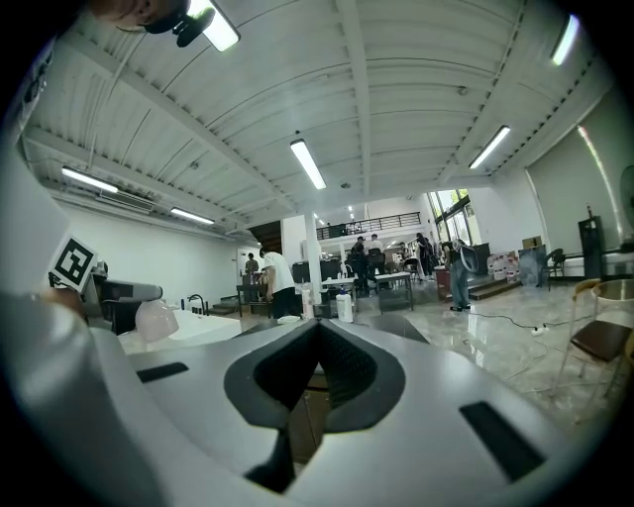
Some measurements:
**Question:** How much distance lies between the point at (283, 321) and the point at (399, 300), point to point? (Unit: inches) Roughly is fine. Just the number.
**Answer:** 128

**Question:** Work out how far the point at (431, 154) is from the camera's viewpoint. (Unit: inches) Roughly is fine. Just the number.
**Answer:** 89

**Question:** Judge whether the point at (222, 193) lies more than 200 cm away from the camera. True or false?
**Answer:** true

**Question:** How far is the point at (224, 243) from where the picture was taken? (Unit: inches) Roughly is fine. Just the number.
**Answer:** 209

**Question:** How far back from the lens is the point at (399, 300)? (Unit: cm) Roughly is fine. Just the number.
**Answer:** 317

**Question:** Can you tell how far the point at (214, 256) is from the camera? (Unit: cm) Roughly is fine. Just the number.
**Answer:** 485

